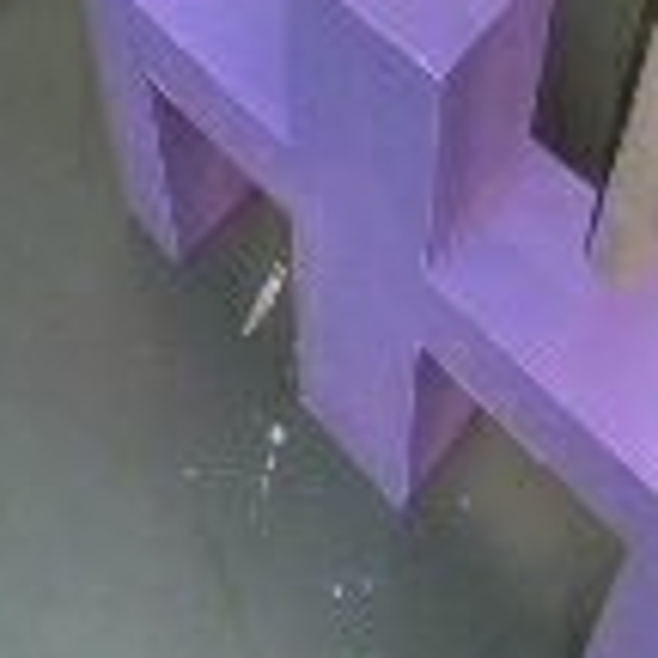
Question: At what distance from the camera does the spot at (557, 319) appear? [cm] Round it. Leave out the unit.
Answer: 15

Question: At what distance from the camera does the spot at (411, 94) appear? [cm] Round it. Leave out the unit.
Answer: 13

Question: At what distance from the camera does the spot at (21, 9) appear? [cm] Round it. Leave out the unit.
Answer: 28

Question: At what distance from the camera does the spot at (325, 15) appear? [cm] Round it. Leave out the unit.
Answer: 14

Question: At what distance from the camera does the spot at (319, 149) appear? [cm] Round it. Leave out the unit.
Answer: 16

Question: At what distance from the camera does the spot at (82, 490) appear? [cm] Round it. Leave out the unit.
Answer: 21

Question: Say whether the spot at (435, 563) is located less than 50 cm from the camera that shot this.
Answer: yes

